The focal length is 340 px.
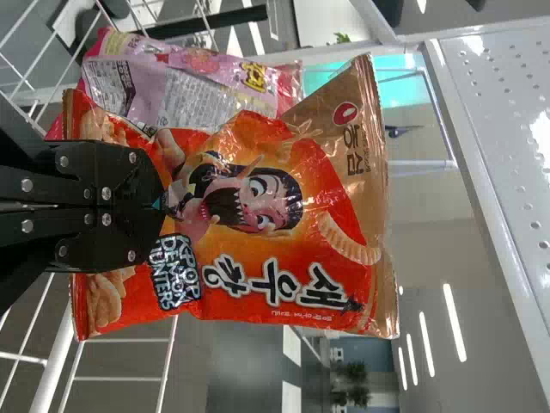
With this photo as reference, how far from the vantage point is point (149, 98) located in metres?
0.299

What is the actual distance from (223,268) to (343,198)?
0.240 ft

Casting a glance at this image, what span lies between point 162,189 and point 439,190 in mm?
1397

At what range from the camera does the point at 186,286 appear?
0.617 ft

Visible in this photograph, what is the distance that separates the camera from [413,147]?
1503 millimetres

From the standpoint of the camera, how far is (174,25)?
1626mm

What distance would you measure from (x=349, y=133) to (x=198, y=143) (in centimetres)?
8.7

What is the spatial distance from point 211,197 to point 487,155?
24.8 cm

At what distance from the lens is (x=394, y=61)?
173.7cm

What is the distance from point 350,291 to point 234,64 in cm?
25.0

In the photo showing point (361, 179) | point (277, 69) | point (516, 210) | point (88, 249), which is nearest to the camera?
point (88, 249)

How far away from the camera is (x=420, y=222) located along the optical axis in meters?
1.327

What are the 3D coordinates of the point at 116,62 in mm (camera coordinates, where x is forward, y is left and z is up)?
(291, 141, 123)

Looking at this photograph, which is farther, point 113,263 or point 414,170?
point 414,170

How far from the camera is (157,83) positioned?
295 millimetres

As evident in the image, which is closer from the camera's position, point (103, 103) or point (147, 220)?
point (147, 220)

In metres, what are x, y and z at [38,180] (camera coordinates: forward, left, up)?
(0.100, 0.071, 0.007)

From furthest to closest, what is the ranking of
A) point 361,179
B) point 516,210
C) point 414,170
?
point 414,170 → point 516,210 → point 361,179

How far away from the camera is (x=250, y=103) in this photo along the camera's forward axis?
1.013ft

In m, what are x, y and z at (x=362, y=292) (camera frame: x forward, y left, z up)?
(0.171, -0.042, -0.044)

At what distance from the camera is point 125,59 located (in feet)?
0.957

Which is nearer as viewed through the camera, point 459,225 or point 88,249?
point 88,249

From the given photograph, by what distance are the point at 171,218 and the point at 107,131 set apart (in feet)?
0.206
